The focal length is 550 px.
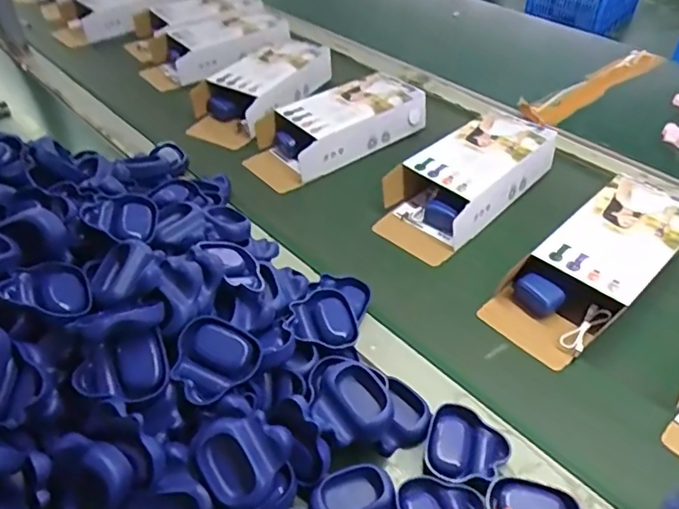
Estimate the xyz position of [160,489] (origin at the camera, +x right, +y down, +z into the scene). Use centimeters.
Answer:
(-12.0, 15.7, 37.2)

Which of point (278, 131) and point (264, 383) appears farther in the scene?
point (278, 131)

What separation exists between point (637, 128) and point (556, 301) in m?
0.40

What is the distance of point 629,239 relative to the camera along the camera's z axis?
0.54 m

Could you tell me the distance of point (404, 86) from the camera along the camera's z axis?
2.453 feet

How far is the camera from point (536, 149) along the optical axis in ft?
2.14

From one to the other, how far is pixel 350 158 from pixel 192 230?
0.27 meters

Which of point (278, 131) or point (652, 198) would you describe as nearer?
point (652, 198)

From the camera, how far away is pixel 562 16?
2411mm

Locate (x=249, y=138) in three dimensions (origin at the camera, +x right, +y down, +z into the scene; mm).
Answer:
(-120, -154, 737)

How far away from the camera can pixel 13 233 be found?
433 millimetres

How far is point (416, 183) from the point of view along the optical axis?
64.3cm

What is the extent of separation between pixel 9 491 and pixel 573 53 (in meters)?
2.21

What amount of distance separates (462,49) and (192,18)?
150.2cm

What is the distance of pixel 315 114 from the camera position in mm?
684

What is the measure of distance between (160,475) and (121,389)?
0.217 feet

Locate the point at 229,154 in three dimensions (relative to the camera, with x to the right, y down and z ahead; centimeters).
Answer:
(-14.1, -12.8, 71.1)

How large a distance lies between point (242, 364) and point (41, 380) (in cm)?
13.3

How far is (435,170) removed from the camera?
61.8 centimetres

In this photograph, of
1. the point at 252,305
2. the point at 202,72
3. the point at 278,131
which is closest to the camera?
the point at 252,305

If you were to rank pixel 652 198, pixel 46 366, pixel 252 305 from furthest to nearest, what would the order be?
pixel 652 198 → pixel 252 305 → pixel 46 366

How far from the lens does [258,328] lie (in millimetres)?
461

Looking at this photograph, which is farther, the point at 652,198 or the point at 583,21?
the point at 583,21
